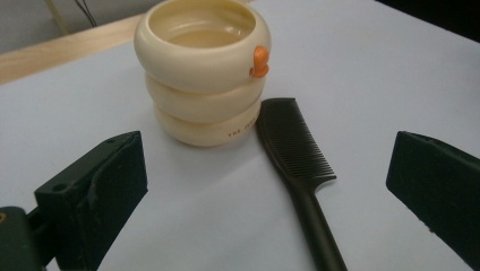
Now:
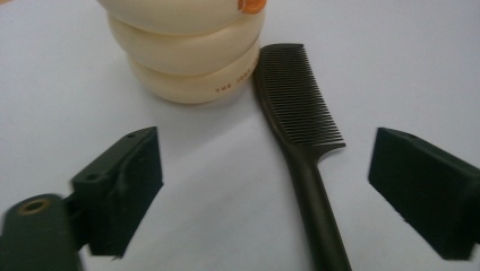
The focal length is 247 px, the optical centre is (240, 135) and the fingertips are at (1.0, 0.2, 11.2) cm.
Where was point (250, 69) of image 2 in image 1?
[254, 118]
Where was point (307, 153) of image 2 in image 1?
[305, 184]
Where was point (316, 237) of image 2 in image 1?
[319, 253]
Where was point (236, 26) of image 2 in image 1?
[245, 86]
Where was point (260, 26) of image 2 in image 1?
[262, 87]
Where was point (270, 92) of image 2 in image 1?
[271, 134]
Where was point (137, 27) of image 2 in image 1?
[169, 85]
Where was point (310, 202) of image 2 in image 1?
[312, 224]
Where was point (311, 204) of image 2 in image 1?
[313, 226]
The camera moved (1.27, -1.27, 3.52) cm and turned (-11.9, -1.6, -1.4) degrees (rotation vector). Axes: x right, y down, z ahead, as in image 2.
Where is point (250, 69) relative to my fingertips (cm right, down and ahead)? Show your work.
Match in image 1: (254, 118)
Lens distortion: small
Corrected for the turn = (254, 118) rotated by (11.9, 1.6, 1.4) degrees = (263, 65)
Disparity in x = 263 - 250 = 13 px
Pixels from centre = 263 - 240 = 23 px
Depth = (focal length * move right - pixels from centre * move ahead) / disparity = (247 * 1.27 - 23 * 3.52) / 13 = (313.69 - 80.96) / 13 = 232.73 / 13 = 17.9 cm
Right of the camera = (x - centre x) * depth / focal length = (250 - 240) * 17.9 / 247 = 0.7 cm
Down from the camera = (y - centre y) * depth / focal length = (69 - 135) * 17.9 / 247 = -4.8 cm
From the fingertips = (right, down, depth) - fingertips = (0.7, -4.8, 17.9) - (1.0, 0.2, 11.2) = (-0.3, -5.0, 6.7) cm
If I closed now, would that point be between the fingertips? no
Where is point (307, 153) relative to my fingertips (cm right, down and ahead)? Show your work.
Match in image 1: (305, 184)
Lens distortion: small
Corrected for the turn = (305, 184) rotated by (11.9, 1.6, 1.4) degrees = (311, 134)
Disparity in y = 134 - 153 = -19 px
Pixels from centre = 134 - 135 = -1 px
Depth = (focal length * move down - pixels from centre * move ahead) / disparity = (247 * (-1.27) - (-1) * 3.52) / (-19) = (-313.69 - (-3.52)) / (-19) = -310.17 / (-19) = 16.3 cm
Right of the camera = (x - centre x) * depth / focal length = (307 - 240) * 16.3 / 247 = 4.4 cm
Down from the camera = (y - centre y) * depth / focal length = (153 - 135) * 16.3 / 247 = 1.2 cm
From the fingertips = (right, down, depth) - fingertips = (4.4, 1.2, 16.3) - (1.0, 0.2, 11.2) = (3.4, 1.0, 5.1) cm
If I closed now, would that point be between the fingertips? no
